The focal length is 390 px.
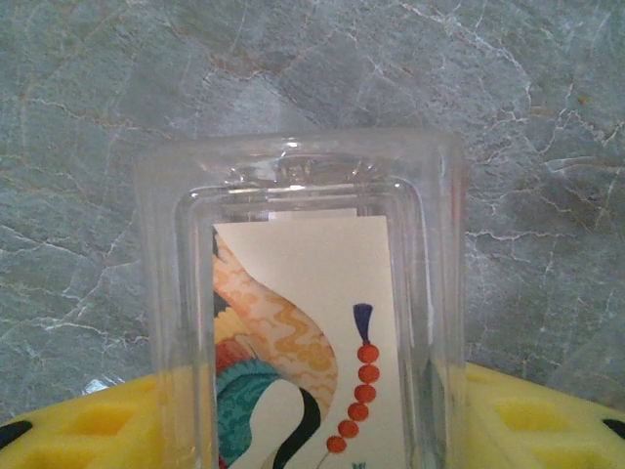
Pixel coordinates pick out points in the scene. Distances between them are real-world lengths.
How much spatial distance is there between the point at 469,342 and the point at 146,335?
0.328 ft

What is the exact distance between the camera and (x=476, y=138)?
11.6cm

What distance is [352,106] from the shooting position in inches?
4.45

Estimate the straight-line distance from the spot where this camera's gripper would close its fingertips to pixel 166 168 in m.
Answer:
0.071

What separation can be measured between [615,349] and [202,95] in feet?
0.498

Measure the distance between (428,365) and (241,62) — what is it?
0.308 feet

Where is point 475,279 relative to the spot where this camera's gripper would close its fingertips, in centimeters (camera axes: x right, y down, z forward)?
(5.1, -2.1, 2.5)

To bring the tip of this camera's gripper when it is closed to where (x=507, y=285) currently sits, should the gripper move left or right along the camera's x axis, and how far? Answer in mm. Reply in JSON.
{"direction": "right", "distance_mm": 61}

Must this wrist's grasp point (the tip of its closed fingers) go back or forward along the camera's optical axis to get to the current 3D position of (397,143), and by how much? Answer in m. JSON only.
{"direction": "forward", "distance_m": 0.020}

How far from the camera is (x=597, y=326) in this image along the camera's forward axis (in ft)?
0.400

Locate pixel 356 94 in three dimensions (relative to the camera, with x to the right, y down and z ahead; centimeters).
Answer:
(1.4, -4.2, 11.3)

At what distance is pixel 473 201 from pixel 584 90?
4.8cm

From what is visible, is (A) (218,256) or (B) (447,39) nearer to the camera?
(A) (218,256)

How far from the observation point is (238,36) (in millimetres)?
110

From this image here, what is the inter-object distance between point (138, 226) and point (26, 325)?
0.150 feet

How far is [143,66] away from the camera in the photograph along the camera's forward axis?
11.0cm

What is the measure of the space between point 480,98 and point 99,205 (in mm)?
118

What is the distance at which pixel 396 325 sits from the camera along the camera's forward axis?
0.228 feet

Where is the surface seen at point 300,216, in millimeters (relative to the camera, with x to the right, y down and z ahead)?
(-1, -3, 70)

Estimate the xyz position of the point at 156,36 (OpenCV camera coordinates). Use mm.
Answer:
(-43, -57, 109)

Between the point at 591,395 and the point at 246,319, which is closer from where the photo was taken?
the point at 246,319

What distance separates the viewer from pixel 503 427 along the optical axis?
0.061 m

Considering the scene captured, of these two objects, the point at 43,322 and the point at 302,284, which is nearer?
the point at 302,284

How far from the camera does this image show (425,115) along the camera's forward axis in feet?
0.375

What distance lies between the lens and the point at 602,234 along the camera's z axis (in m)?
0.119
